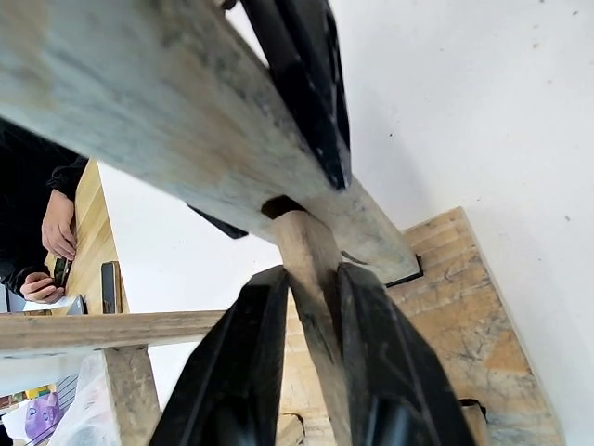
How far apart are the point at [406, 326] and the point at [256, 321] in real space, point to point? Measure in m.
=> roughly 0.036 metres
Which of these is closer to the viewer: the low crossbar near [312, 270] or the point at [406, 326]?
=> the point at [406, 326]
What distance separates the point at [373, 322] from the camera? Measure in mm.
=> roughly 66 millimetres
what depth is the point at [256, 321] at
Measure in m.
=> roughly 0.068 metres
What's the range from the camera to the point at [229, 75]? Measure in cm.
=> roughly 6.1 centimetres
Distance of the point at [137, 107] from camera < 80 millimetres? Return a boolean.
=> true
